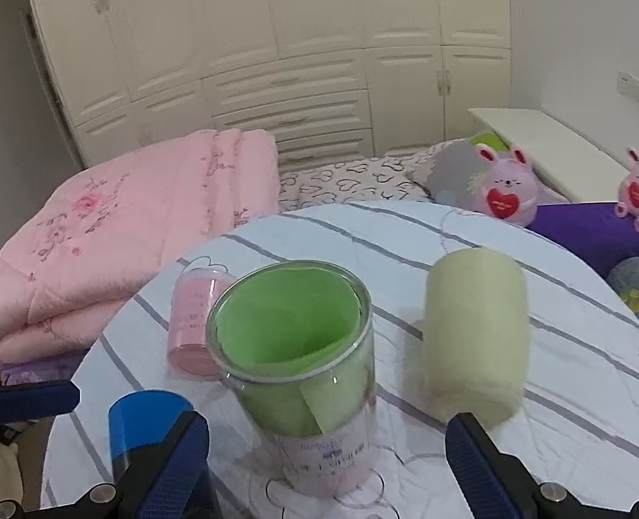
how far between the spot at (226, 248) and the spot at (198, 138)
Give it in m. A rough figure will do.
1.10
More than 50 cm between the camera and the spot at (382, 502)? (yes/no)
no
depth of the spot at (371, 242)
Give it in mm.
386
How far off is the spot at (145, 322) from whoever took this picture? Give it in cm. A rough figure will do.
34
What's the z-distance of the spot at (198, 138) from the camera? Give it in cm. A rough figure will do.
135
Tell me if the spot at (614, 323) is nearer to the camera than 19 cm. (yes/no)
no
